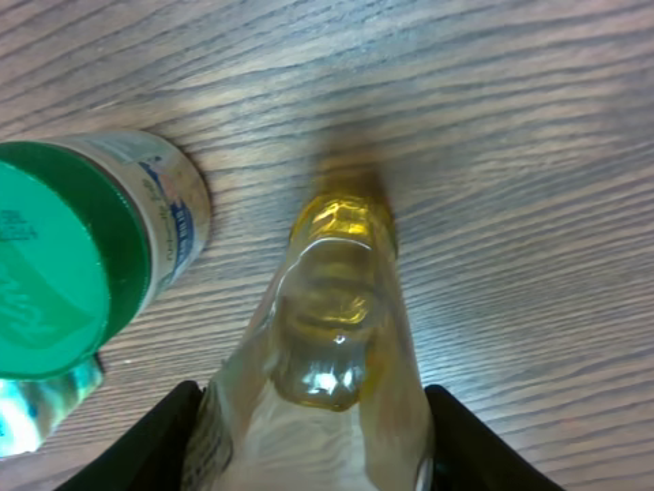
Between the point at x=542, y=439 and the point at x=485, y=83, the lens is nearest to the point at x=485, y=83.
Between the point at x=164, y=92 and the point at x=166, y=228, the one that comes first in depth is the point at x=166, y=228.
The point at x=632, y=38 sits 16 centimeters from the camera.
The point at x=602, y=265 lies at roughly 19 centimeters from the camera.
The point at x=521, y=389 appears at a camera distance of 21 centimeters.
